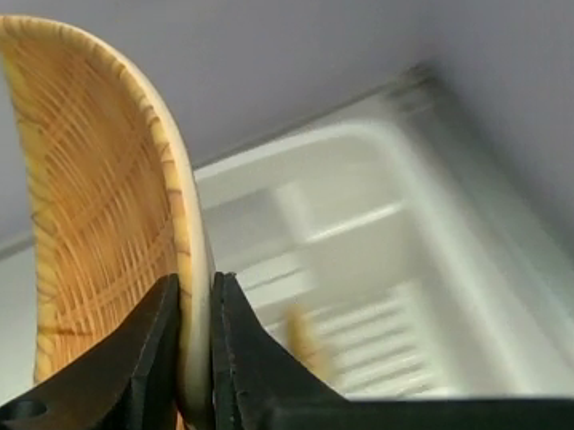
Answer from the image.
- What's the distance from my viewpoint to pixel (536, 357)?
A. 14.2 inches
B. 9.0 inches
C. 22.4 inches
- C. 22.4 inches
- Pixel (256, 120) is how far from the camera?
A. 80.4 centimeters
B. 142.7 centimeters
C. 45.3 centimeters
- A. 80.4 centimeters
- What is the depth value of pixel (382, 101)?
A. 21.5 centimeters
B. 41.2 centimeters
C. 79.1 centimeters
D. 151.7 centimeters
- C. 79.1 centimeters
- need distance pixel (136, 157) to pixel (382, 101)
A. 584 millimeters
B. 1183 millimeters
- A. 584 millimeters
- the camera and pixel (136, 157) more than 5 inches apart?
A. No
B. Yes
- B. Yes
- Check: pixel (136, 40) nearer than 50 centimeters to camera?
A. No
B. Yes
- A. No
